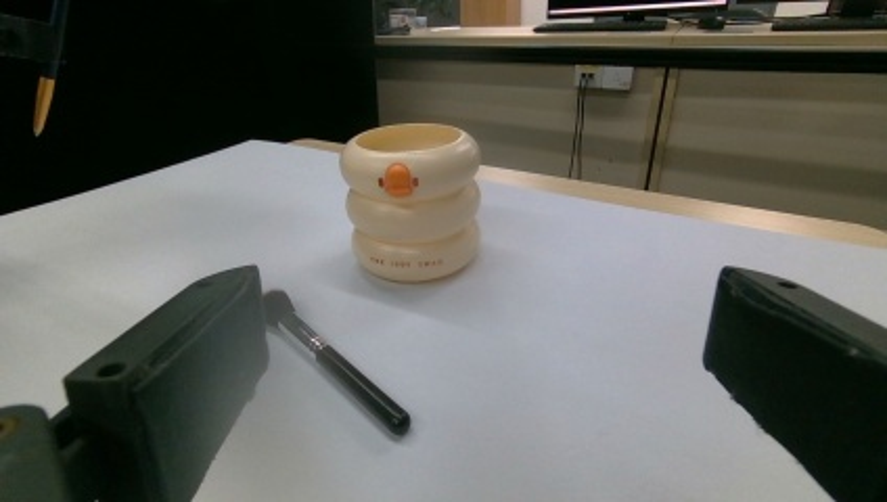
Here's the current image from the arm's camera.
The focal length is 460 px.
- Does the holder fit in 200 mm of space side to side? Answer yes or no.
- yes
- From where this photo was taken, how far away is the small makeup brush? No need to be exact.
- 254 mm
- Work out how far the holder is from the camera's viewpoint. No need to be exact.
- 299 mm
